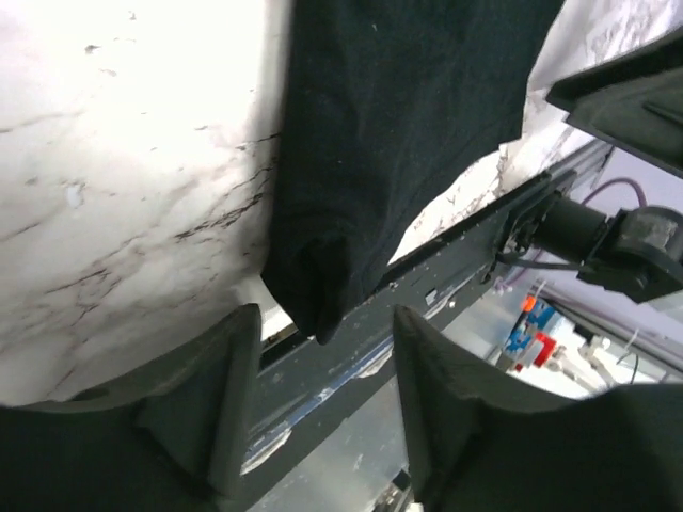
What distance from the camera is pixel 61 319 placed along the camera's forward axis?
102 millimetres

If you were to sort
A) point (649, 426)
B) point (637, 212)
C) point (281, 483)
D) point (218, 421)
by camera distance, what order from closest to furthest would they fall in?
point (649, 426) → point (218, 421) → point (281, 483) → point (637, 212)

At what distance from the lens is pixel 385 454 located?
1.739 ft

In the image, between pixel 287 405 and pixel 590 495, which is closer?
pixel 590 495

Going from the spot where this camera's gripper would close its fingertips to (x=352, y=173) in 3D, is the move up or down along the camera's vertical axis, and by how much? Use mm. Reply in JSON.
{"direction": "up", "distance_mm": 49}

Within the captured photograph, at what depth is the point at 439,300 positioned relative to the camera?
0.350 m

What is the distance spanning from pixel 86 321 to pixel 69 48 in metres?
0.065

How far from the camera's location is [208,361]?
3.58 inches

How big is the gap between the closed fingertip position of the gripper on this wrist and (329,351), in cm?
9.5

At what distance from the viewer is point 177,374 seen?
0.272 feet

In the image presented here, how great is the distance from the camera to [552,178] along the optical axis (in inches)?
17.89

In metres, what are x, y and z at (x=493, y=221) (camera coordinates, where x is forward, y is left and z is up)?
(0.365, -0.130, 0.035)

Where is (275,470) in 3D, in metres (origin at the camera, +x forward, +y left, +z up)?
(0.263, 0.044, -0.133)

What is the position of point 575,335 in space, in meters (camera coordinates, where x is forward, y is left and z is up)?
(1.315, -0.731, -0.235)

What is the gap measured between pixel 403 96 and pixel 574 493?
0.134m

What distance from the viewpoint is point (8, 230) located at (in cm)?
8.3

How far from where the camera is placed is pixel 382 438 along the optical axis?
46.6 cm

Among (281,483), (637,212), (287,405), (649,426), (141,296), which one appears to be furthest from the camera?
(637,212)

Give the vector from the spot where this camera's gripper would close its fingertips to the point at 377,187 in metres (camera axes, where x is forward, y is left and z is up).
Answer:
(0.001, -0.018, 0.045)

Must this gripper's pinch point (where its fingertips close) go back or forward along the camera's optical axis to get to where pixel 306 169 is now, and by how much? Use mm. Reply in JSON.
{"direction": "back", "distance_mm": 18}

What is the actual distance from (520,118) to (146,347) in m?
0.240

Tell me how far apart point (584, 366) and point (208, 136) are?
59.48 inches

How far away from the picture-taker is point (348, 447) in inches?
14.56

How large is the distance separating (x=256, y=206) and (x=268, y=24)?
52mm

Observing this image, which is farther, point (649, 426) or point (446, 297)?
point (446, 297)

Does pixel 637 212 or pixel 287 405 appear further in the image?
pixel 637 212

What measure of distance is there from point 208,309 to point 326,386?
5.33 inches
